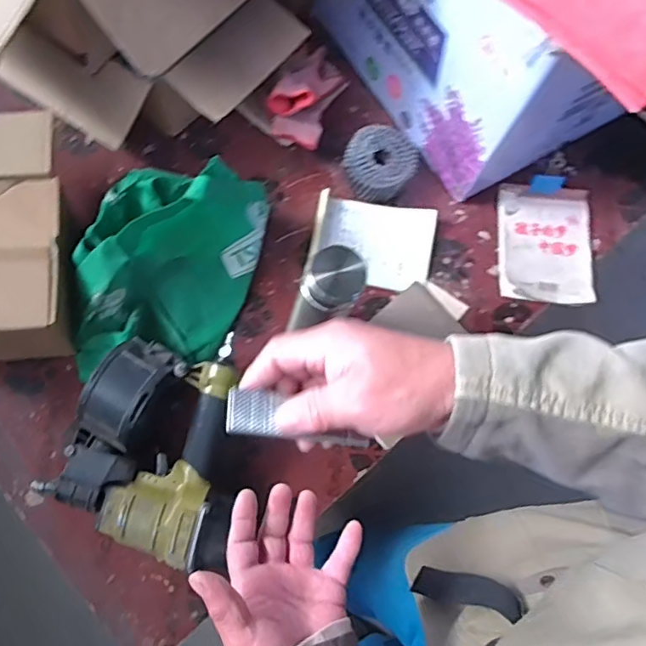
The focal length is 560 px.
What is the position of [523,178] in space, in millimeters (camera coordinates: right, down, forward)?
(299, -217, 957)

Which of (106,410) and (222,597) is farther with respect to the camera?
(106,410)

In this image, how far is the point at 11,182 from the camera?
68.5cm

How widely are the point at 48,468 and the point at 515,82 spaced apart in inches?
29.39

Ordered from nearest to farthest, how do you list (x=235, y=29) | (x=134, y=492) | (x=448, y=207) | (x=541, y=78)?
1. (x=134, y=492)
2. (x=541, y=78)
3. (x=235, y=29)
4. (x=448, y=207)

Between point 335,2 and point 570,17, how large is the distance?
41.5 cm

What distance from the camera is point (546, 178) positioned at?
94.8cm

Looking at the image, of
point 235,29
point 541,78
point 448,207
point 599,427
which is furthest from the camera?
point 448,207

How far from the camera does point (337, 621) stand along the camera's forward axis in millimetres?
415

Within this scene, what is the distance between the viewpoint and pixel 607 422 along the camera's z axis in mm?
347

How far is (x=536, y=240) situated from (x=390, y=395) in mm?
658

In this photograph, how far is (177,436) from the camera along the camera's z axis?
0.740 m

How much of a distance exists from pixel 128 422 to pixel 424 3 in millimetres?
645

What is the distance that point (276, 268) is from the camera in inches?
32.92

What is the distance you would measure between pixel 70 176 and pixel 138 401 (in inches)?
16.07

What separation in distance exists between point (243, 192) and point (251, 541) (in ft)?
1.555

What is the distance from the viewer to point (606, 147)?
0.970 m

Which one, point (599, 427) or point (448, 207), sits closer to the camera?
point (599, 427)

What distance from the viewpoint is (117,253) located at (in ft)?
2.194

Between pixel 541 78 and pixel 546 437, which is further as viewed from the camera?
pixel 541 78

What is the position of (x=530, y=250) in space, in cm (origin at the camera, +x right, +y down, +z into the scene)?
(30.2, -10.2, 91.6)

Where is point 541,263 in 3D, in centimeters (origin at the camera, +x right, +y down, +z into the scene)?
(31.7, -8.3, 91.3)

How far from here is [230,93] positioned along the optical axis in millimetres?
806
